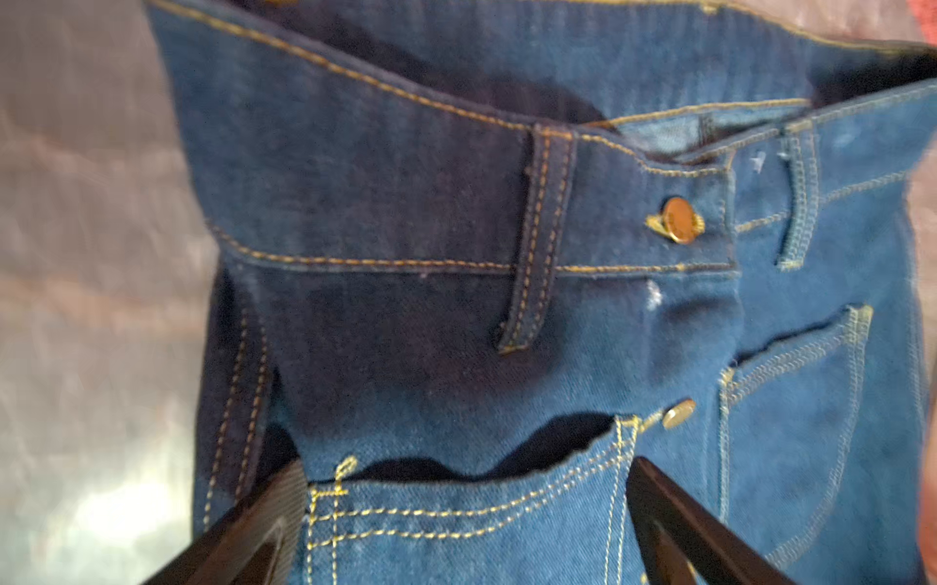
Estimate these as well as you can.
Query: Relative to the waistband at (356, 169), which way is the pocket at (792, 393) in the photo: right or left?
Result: right
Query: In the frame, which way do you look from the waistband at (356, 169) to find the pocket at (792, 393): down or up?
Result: down
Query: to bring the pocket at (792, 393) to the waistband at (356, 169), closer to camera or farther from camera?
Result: closer
